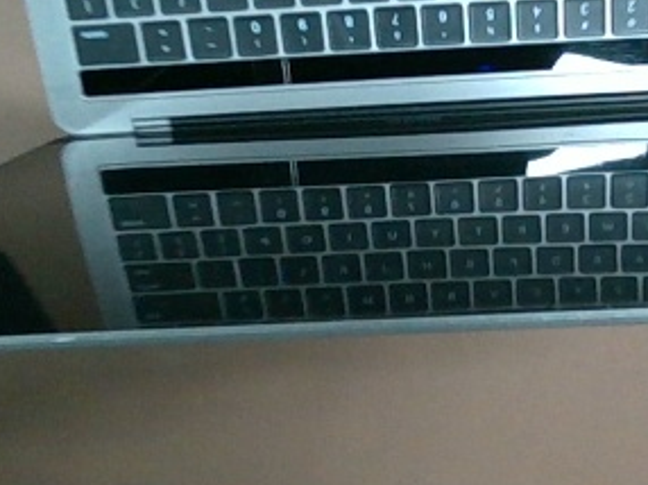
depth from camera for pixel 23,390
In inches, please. 17.6 in
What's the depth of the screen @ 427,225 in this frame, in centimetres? 26.6 cm
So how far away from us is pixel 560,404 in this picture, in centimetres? 40.2 cm
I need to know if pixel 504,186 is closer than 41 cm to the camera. Yes
